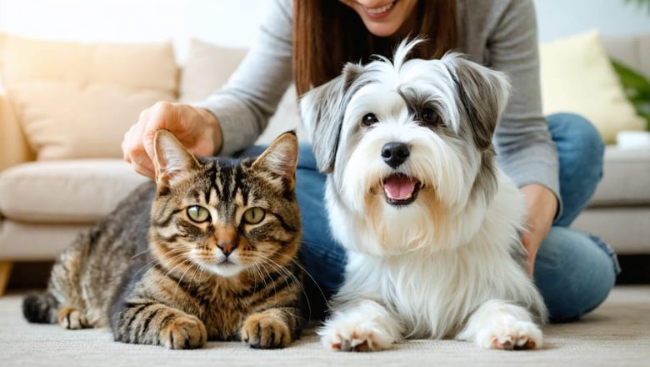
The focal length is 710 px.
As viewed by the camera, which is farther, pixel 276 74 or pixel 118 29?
pixel 118 29

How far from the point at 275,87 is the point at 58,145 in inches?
69.5

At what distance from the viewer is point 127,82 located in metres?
4.02

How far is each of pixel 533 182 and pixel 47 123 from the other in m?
2.65

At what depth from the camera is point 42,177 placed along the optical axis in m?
3.23

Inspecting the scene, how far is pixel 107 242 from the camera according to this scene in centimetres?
231

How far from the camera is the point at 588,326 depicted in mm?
2088

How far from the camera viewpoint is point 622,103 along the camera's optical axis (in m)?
4.07

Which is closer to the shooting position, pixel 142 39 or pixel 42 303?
pixel 42 303

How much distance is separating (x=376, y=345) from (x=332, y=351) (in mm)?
102

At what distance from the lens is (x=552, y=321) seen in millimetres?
2256

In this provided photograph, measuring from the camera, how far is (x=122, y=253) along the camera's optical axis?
7.08 ft

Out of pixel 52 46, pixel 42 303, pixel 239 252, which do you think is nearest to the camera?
pixel 239 252

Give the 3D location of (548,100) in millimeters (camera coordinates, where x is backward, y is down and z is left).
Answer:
(-4082, -475, -1283)

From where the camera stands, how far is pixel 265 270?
181 centimetres

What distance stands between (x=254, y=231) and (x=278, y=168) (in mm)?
193

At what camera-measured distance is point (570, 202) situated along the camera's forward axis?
7.82ft

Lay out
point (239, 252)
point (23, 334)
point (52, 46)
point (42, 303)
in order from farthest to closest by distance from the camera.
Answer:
point (52, 46), point (42, 303), point (23, 334), point (239, 252)

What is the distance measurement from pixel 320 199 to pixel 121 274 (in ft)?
2.22

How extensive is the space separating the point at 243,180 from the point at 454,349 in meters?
0.65

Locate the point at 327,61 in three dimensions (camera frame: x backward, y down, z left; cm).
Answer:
(-221, -38, -1)

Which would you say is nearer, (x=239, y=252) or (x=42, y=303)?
(x=239, y=252)

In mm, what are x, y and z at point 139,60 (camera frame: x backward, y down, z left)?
(-4102, -708, 1068)
